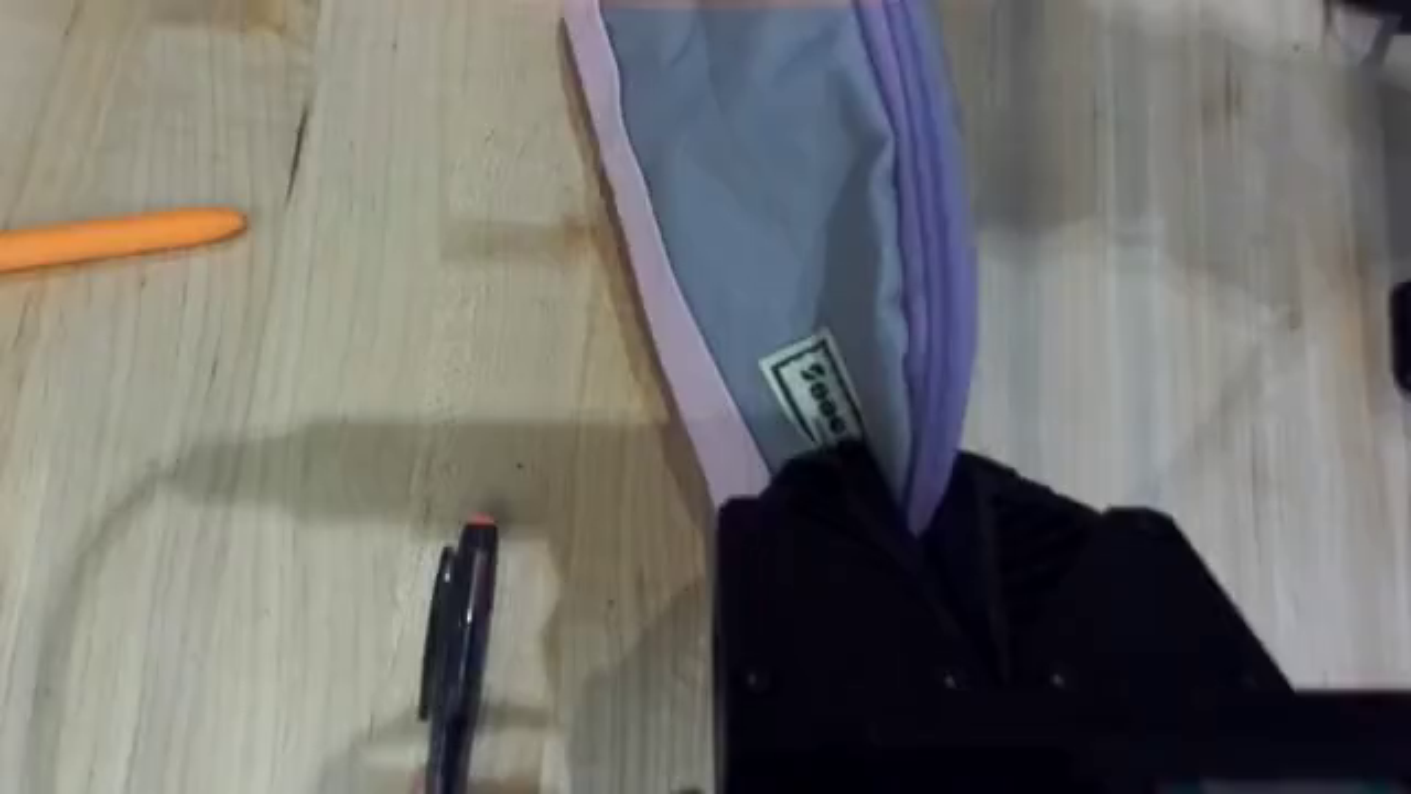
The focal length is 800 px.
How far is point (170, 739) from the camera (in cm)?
21.0
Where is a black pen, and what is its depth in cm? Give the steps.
Position in the image: (459, 660)
Opposite edges: (426, 649), (485, 657)
Size in the image = √((485 - 426)² + (657 - 649)²) = 60 px
True size ≈ 1.6 cm
Distance from the camera = focal length · true size / size in the image = 800 · 1.6 / 60 = 21.3 cm
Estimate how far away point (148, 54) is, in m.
0.234
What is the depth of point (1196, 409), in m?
0.295
